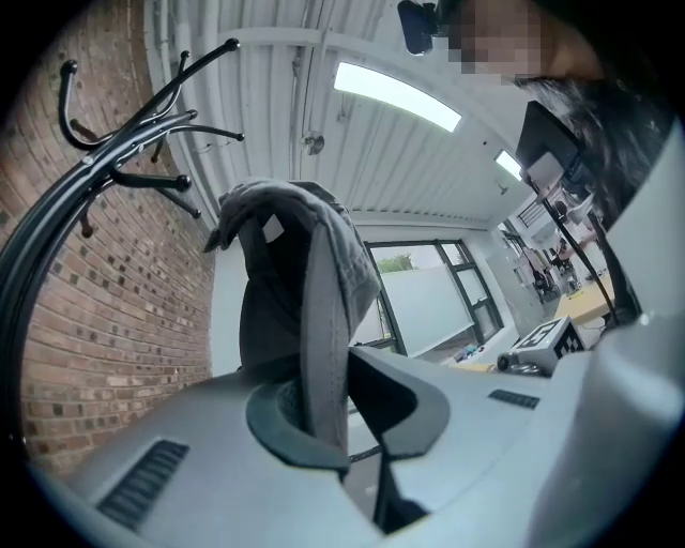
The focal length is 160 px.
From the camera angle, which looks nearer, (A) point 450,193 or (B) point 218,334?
(B) point 218,334

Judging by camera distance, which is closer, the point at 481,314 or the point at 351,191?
the point at 351,191

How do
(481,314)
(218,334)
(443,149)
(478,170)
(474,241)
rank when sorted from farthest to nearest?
(474,241) → (481,314) → (478,170) → (443,149) → (218,334)

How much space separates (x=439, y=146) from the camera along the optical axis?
1540 mm

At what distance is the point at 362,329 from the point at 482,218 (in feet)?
13.839

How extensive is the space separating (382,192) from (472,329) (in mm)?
2970

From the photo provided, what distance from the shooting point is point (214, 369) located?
3.750 feet

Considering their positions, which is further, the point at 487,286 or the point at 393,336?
the point at 487,286

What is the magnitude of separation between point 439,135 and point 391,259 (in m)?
1.919

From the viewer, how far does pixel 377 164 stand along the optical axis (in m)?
1.713

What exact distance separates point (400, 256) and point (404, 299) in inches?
31.70

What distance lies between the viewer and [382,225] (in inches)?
99.72

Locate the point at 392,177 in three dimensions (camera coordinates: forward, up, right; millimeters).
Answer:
(1931, 1280, 676)

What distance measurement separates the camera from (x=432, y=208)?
8.766 feet

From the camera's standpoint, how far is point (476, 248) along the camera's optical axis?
3074 millimetres

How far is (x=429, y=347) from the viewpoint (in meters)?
2.081

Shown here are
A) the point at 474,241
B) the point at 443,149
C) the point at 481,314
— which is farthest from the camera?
the point at 474,241

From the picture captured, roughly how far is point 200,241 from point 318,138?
1403 millimetres

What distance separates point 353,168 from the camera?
5.600 ft

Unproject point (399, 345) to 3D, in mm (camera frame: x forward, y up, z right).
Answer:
(1946, -957, 759)

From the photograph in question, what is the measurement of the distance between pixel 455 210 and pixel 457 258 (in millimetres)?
1064

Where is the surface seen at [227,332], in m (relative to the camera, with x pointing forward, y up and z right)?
(1.347, -0.593, -1.128)

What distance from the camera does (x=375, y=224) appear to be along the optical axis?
243.5cm
